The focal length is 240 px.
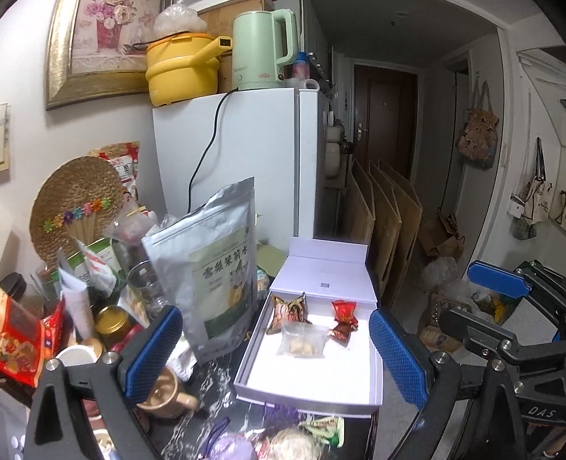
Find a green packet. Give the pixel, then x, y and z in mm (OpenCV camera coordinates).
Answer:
[326,429], at (66, 279, 237)

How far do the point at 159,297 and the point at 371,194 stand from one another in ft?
2.329

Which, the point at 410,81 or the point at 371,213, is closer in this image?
the point at 371,213

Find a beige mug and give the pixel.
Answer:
[164, 397]

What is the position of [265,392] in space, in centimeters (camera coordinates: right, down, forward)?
(-2.3, 22.4, 26.8)

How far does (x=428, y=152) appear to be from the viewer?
2.504 m

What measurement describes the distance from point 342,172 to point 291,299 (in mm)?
1077

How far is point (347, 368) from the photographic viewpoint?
35.2 centimetres

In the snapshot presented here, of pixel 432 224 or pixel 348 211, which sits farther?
pixel 432 224

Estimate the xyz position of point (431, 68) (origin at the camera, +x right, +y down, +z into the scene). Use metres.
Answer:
(1.907, -2.072, 2.008)

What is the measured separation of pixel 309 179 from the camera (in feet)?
1.902

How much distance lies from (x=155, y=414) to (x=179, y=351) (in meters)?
0.118

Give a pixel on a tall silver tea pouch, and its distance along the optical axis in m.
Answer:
(217, 276), 0.323 m

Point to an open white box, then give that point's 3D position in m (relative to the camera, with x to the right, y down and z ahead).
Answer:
(374, 372), at (0.156, 0.235, 0.319)

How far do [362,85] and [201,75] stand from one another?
2.970 meters

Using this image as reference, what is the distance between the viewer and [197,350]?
0.329 m

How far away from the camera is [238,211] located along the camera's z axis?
347mm

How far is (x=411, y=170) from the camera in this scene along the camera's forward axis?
2.937m

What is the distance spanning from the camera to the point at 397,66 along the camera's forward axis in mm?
2304

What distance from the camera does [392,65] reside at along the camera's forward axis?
2.319 meters

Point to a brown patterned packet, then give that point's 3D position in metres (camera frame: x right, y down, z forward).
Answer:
(289,310), at (0.012, 0.148, 0.418)

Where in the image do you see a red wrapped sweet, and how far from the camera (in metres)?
(344, 320), 0.420 metres

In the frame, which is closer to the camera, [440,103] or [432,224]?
[432,224]
